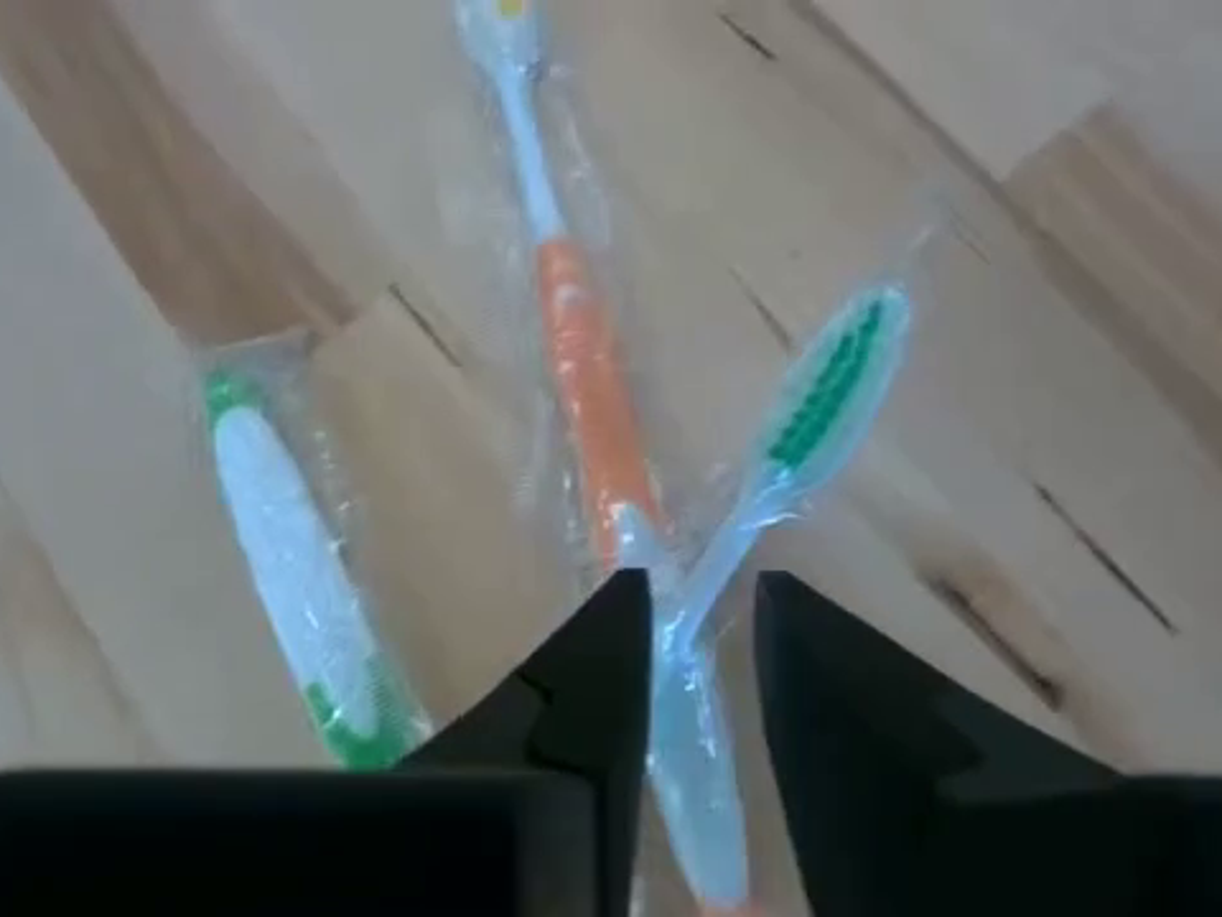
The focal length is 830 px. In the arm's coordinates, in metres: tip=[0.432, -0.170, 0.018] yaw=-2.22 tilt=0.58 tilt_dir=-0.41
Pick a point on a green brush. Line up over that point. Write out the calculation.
Green brush: pixel (787, 472)
Where the gripper would land: (712, 606)
Error right in the image ≈ 0.012 m
Error up in the image ≈ 0.022 m
Image right, in the arm's axes = (cos(yaw), sin(yaw)) = (cos(-2.22), sin(-2.22)) = (-0.605, -0.797)
Image up, in the arm's axes = (-sin(yaw), cos(yaw)) = (0.797, -0.605)
Move = error right · image right + error up · image up = 0.012 · (-0.605, -0.797) + 0.022 · (0.797, -0.605) = (0.010, -0.023) m
Goal = tip + move = (0.432, -0.170) + (0.010, -0.023) = (0.442, -0.193) m
Length of the move = √(0.010² + (-0.023)²) = 0.025 m
Lined up to begin with (within 0.02 m)? 0.025 ≥ 0.02, so no
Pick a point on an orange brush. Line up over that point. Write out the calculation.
Orange brush: pixel (589, 406)
Where the gripper would land: (712, 606)
Error right in the image ≈ -0.021 m
Error up in the image ≈ 0.034 m
Image right, in the arm's axes = (cos(yaw), sin(yaw)) = (cos(-2.22), sin(-2.22)) = (-0.605, -0.797)
Image up, in the arm's axes = (-sin(yaw), cos(yaw)) = (0.797, -0.605)
Move = error right · image right + error up · image up = -0.021 · (-0.605, -0.797) + 0.034 · (0.797, -0.605) = (0.040, -0.004) m
Goal = tip + move = (0.432, -0.170) + (0.040, -0.004) = (0.472, -0.174) m
Length of the move = √(0.040² + (-0.004)²) = 0.040 m
Lined up to begin with (within 0.02 m)? 0.040 ≥ 0.02, so no
